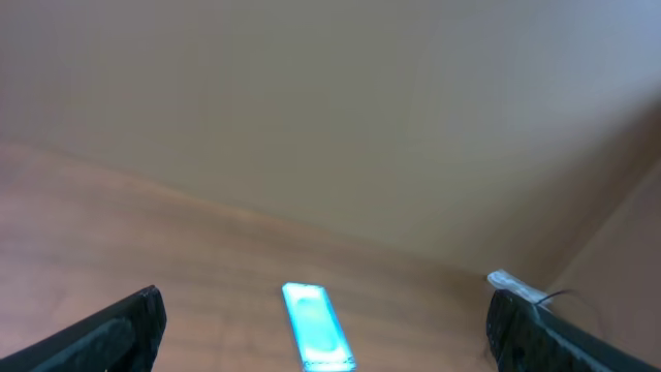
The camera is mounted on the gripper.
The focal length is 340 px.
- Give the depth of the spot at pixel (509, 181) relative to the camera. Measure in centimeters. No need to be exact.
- 78 cm.
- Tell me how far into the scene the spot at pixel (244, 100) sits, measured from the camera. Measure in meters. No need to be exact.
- 0.57 m.
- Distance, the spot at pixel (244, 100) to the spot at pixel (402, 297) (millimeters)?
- 461 mm.
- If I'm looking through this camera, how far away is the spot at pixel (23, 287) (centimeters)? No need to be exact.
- 33 cm.
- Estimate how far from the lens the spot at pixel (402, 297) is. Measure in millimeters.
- 638 mm.
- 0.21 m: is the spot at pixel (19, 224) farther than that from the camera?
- Yes.
